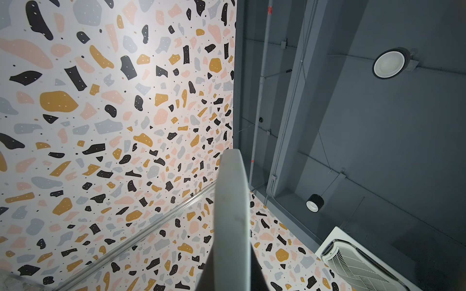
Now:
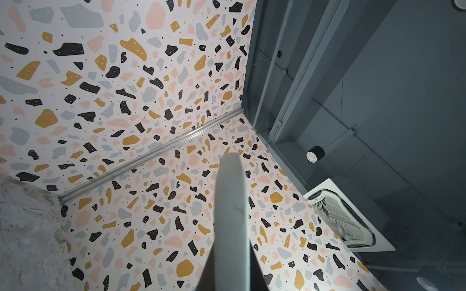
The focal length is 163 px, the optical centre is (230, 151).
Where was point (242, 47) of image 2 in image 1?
[227, 124]
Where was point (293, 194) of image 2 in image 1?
[299, 248]
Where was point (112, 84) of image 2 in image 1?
[123, 169]
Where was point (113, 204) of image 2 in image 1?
[110, 290]
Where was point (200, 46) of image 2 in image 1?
[194, 129]
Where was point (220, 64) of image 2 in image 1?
[211, 138]
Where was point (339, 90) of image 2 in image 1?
[319, 140]
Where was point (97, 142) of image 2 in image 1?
[102, 222]
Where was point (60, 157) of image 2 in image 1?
[65, 243]
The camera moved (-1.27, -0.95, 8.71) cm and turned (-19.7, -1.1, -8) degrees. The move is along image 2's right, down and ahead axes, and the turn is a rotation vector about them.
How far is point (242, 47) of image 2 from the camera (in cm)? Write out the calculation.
In image 1: (227, 124)
Lens distortion: small, but non-square pixels can throw off triangulation
Depth by eye ≈ 69.6 cm
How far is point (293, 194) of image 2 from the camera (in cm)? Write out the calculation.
In image 1: (299, 248)
Lens distortion: small, but non-square pixels can throw off triangulation
Depth by eye ≈ 86.1 cm
